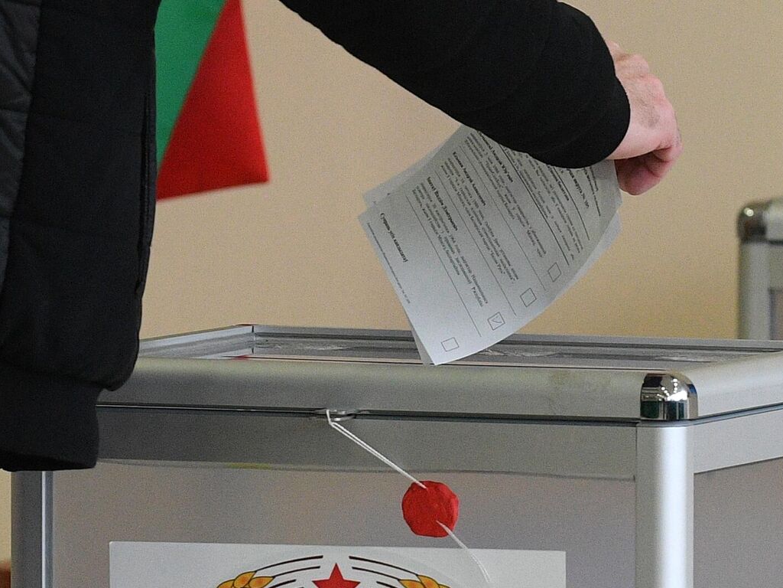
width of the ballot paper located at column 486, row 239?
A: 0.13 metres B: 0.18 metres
B
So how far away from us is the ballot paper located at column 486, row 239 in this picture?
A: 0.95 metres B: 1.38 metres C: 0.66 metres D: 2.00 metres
D
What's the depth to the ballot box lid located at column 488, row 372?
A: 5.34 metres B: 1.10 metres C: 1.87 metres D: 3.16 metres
C
